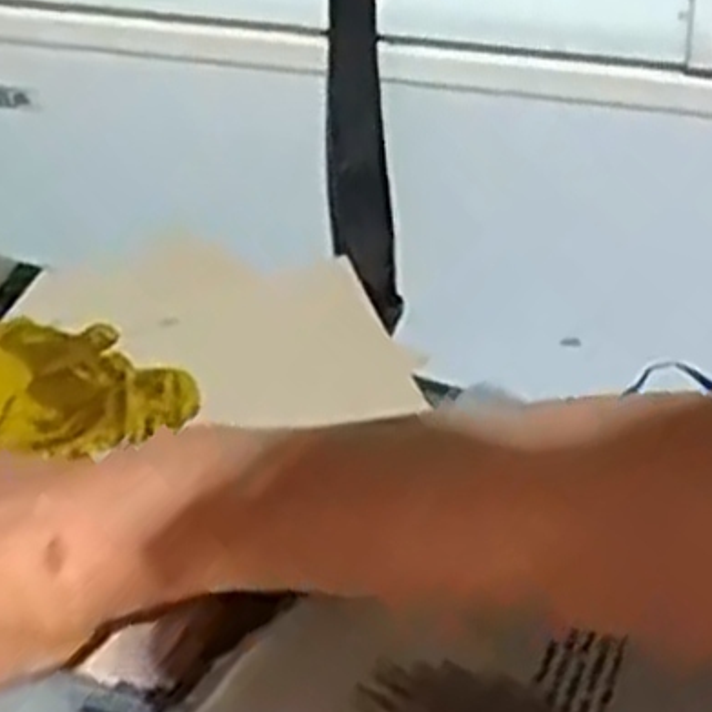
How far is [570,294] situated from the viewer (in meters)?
0.767

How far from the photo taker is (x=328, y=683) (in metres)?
0.524

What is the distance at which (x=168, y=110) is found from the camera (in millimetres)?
773

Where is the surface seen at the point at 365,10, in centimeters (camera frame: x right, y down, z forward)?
(0.4, -16.9, 68.4)

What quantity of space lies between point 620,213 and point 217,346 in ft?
0.717

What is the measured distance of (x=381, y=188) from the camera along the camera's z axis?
0.746 m

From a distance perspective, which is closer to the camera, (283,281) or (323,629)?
(323,629)

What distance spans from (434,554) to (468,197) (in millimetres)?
358

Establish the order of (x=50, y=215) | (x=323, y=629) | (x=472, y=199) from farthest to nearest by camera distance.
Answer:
(x=50, y=215)
(x=472, y=199)
(x=323, y=629)

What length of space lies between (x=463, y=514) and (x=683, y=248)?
0.358 metres

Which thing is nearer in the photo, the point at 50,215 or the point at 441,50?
the point at 441,50

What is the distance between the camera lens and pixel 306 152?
750mm

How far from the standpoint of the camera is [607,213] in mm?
723

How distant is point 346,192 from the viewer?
2.471 ft

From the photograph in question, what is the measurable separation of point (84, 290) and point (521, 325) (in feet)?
0.775

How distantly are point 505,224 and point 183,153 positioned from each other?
185 millimetres

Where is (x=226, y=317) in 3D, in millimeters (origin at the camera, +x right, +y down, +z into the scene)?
(-59, -18, 663)

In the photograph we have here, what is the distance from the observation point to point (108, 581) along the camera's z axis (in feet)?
1.436

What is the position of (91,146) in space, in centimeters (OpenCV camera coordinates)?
(-14.9, -11.9, 81.0)

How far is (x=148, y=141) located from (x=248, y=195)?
64 mm

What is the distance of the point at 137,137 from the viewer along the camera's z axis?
794 mm

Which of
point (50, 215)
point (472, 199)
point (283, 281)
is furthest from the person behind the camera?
point (50, 215)
